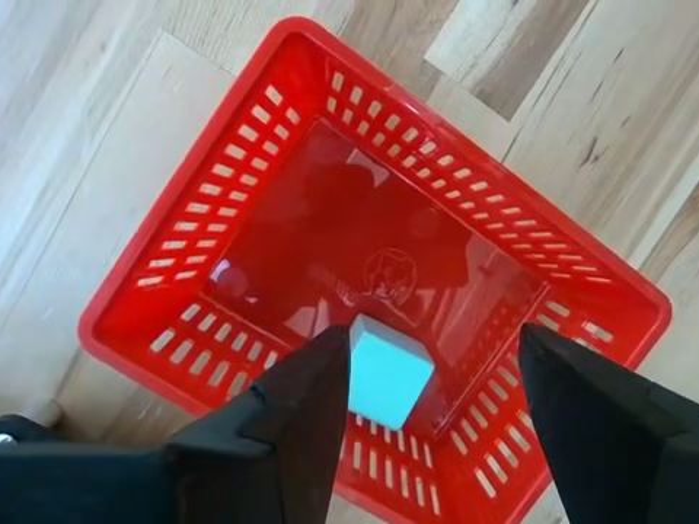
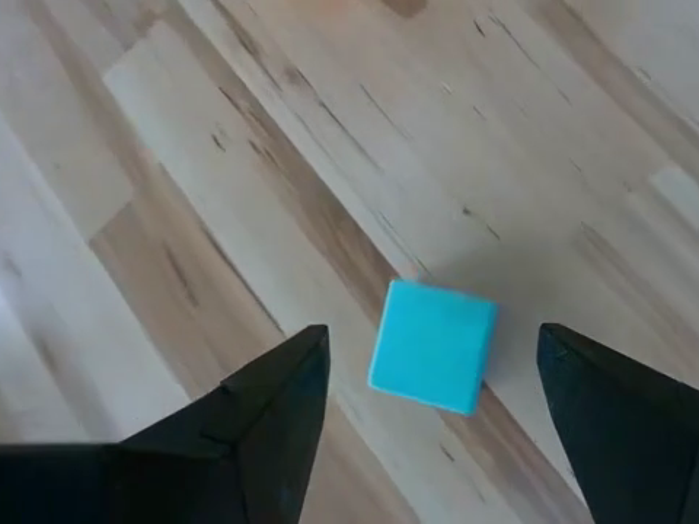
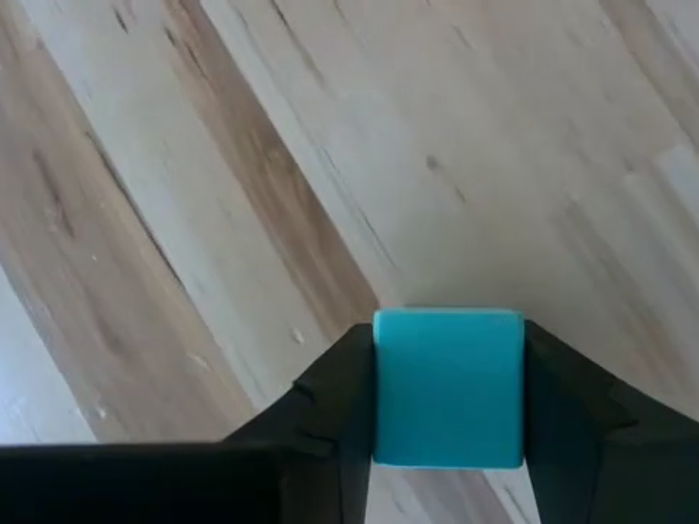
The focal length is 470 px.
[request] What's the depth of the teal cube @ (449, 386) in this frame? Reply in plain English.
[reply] Maybe 9.0 cm.
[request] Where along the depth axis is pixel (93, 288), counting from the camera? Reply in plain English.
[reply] Roughly 13.9 cm from the viewpoint.
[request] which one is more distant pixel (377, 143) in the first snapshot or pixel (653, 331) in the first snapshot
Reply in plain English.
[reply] Probably pixel (377, 143) in the first snapshot.
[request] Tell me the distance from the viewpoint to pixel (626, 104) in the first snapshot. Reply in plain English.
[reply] Close to 19.1 cm.
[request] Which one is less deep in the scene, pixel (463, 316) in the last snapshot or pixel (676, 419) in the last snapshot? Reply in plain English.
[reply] It looks like pixel (676, 419) in the last snapshot is nearer.
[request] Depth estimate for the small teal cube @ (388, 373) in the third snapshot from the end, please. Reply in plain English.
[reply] 17.6 cm.
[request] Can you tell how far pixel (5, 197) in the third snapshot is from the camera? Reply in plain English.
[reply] Pixel (5, 197) in the third snapshot sits about 14.4 cm away.
